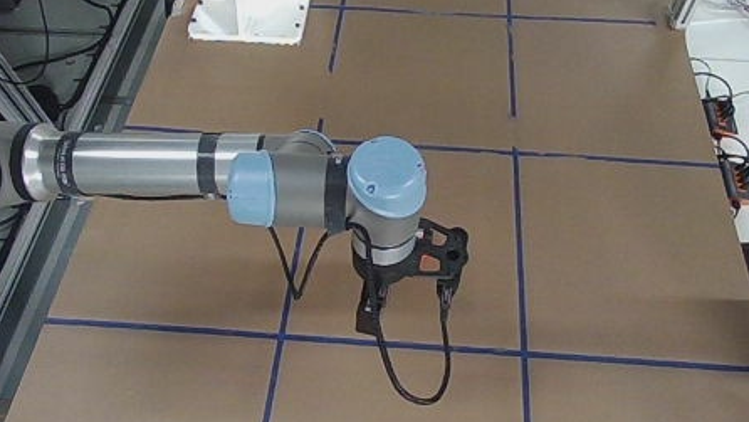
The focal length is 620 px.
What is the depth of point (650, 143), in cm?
125.9
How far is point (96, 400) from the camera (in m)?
0.966
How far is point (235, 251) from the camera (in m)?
1.111
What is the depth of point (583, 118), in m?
1.294
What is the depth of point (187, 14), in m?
1.458
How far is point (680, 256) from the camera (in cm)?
111.1
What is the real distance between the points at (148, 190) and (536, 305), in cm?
65.5
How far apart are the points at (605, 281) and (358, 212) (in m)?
0.644
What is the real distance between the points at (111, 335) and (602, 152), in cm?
96.0
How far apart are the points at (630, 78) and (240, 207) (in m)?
1.027
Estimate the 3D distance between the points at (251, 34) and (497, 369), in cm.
89.6
